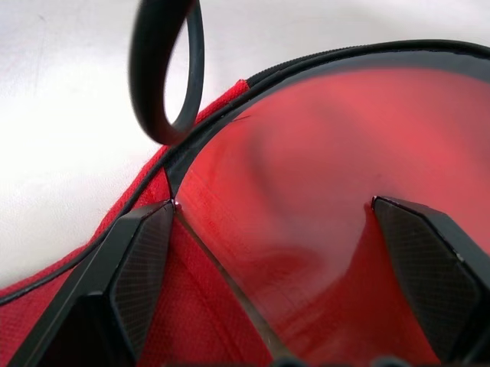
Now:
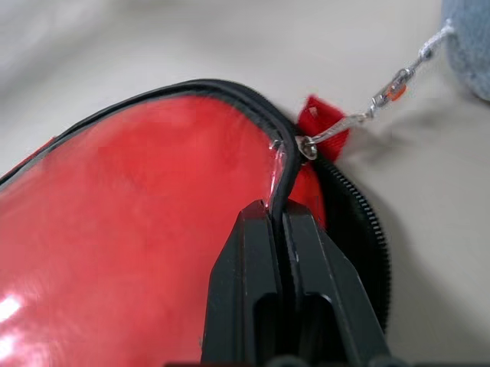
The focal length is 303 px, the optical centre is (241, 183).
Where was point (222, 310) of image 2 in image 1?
on the gripper
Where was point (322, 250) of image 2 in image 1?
on the gripper
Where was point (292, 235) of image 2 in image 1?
on the gripper
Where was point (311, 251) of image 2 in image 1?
on the gripper
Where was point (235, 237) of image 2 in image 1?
on the gripper
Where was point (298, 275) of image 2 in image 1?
on the gripper
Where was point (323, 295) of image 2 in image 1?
on the gripper
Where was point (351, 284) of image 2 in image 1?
on the gripper
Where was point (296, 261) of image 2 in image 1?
on the gripper
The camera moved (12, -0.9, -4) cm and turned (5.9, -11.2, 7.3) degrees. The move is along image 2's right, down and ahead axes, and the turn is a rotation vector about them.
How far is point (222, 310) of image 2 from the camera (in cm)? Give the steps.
In image 1: it moves with the camera, so can't triangulate
Depth by eye ~ 5.9 cm
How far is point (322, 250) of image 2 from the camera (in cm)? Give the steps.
In image 1: it moves with the camera, so can't triangulate
Depth by eye ~ 6.8 cm
